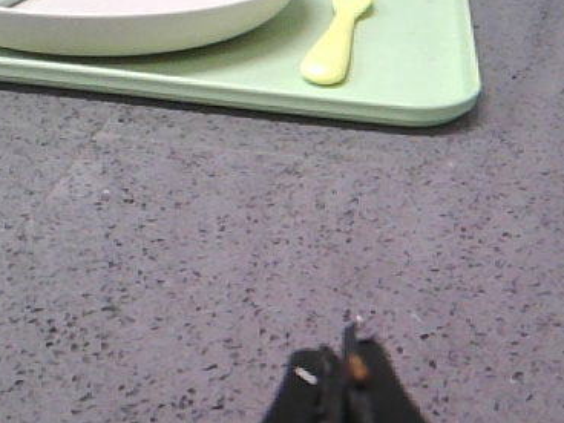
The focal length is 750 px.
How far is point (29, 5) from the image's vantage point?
1.407 feet

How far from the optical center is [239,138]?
321mm

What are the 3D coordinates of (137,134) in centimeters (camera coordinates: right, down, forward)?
(-6.1, -3.2, 32.0)

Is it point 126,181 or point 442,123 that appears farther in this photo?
point 442,123

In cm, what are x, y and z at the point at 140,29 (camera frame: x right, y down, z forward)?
(-6.4, -8.3, 34.8)

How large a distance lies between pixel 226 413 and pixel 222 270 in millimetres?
59

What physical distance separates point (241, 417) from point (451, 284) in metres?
0.09

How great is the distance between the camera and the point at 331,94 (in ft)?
1.17

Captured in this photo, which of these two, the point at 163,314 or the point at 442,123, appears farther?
the point at 442,123

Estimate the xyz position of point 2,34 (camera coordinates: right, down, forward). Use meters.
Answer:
(-0.126, -0.080, 0.351)

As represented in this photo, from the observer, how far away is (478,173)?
0.30 m

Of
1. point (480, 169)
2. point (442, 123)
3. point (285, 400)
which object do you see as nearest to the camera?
point (285, 400)

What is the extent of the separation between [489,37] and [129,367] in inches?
12.73

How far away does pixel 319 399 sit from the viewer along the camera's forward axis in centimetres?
9.5

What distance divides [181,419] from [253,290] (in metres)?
0.05

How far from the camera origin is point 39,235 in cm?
25.6

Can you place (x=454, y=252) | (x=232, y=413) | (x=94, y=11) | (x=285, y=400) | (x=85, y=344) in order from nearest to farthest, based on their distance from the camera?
(x=285, y=400) → (x=232, y=413) → (x=85, y=344) → (x=454, y=252) → (x=94, y=11)

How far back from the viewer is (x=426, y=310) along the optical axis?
9.01 inches

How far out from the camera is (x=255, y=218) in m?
0.27

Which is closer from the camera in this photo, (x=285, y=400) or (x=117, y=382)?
(x=285, y=400)

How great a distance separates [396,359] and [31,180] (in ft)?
0.51

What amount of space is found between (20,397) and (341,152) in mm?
164

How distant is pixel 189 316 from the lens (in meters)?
0.22
